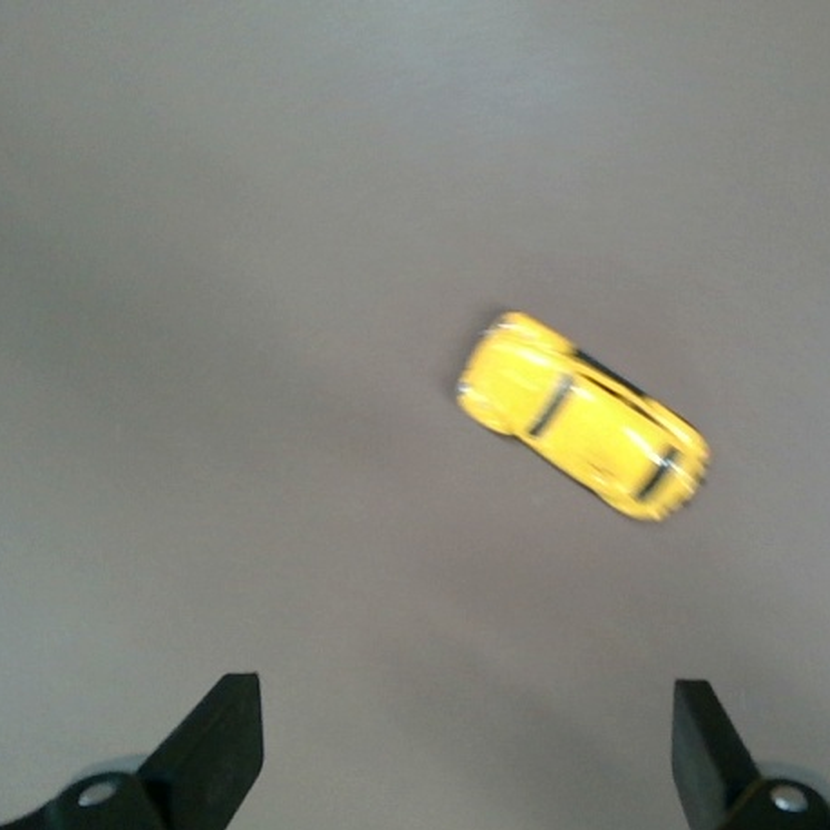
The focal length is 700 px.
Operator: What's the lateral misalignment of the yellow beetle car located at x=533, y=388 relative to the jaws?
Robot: right: 1.7 centimetres
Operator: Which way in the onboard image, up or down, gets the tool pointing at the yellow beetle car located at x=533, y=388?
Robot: up
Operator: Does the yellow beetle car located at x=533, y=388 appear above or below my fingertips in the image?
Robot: above
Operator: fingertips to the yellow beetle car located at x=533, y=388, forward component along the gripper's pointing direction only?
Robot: approximately 11.1 centimetres
